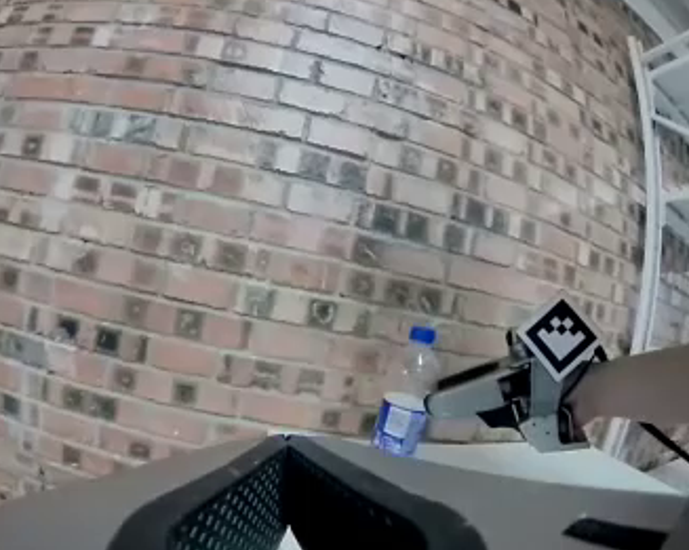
> Depth of the bottle @ (405, 403) from the viewer, in centimetres? A rough figure will do. Number only.
36
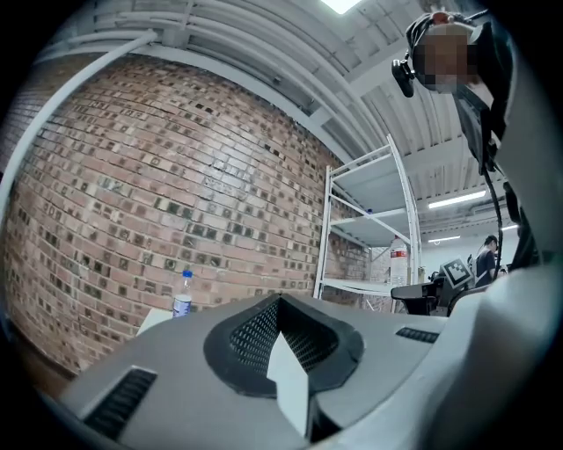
> Depth of the bottle @ (182, 303) from the viewer, in centimetres? A rough figure will do. Number only.
32
